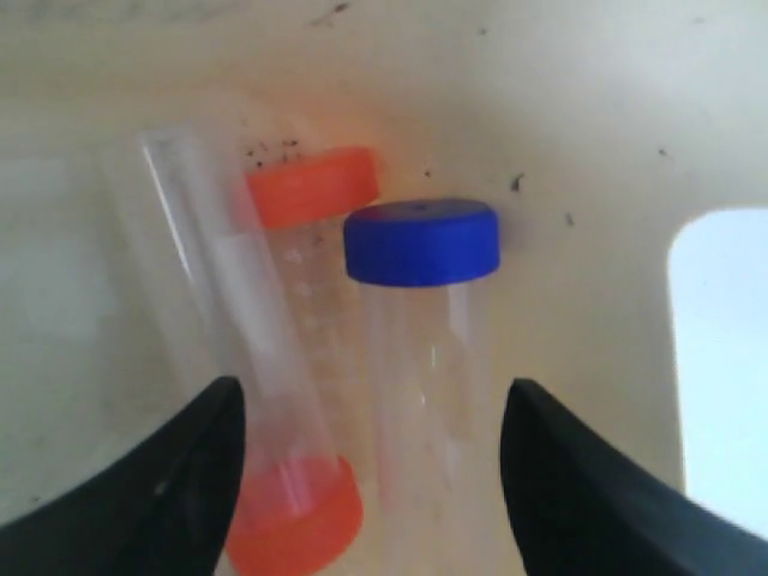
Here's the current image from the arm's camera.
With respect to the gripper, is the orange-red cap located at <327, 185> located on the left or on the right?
left
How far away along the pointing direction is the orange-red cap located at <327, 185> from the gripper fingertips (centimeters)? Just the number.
3.1
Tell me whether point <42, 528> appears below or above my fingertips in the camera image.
below
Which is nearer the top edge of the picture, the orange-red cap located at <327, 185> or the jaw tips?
the orange-red cap located at <327, 185>
